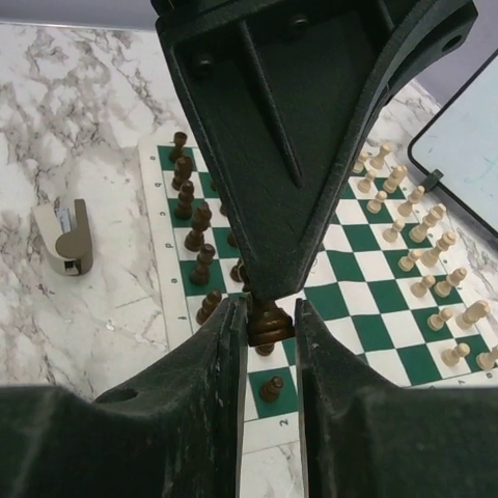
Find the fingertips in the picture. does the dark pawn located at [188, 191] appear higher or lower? Higher.
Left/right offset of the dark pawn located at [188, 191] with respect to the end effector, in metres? 0.083m to the left.
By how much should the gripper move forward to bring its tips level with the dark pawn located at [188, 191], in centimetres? 22.3cm.
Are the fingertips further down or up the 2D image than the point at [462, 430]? Up.
